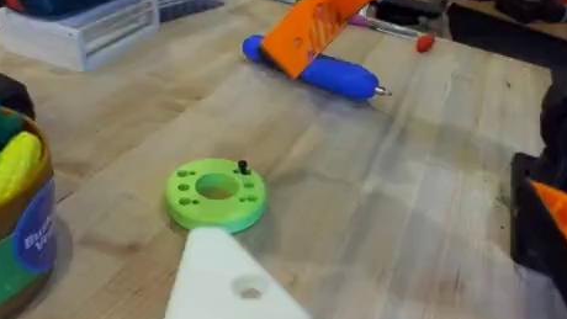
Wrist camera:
Between the spot at pixel (242, 148) and the spot at pixel (159, 299), the one more in the foreground is the spot at pixel (159, 299).
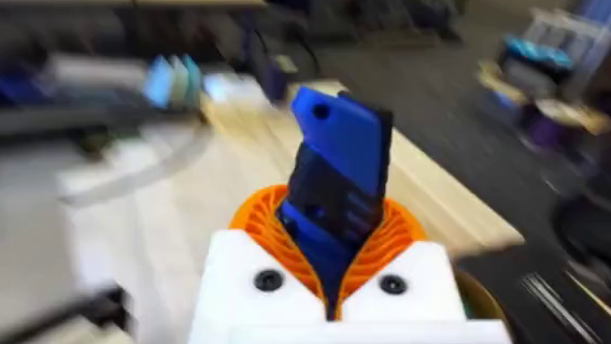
Between the spot at pixel (42, 44) and the spot at pixel (417, 112), the one more in the foreground is the spot at pixel (42, 44).
